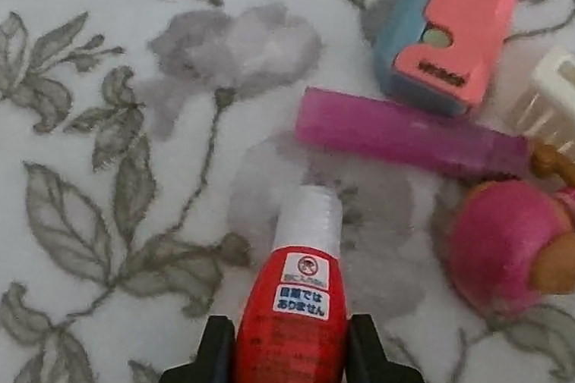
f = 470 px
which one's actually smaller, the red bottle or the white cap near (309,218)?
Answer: white cap
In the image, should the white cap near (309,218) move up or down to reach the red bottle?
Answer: down
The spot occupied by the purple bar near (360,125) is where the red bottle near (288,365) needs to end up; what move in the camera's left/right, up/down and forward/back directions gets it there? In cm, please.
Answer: 2.4 right; 6.5 up; 4.6 forward
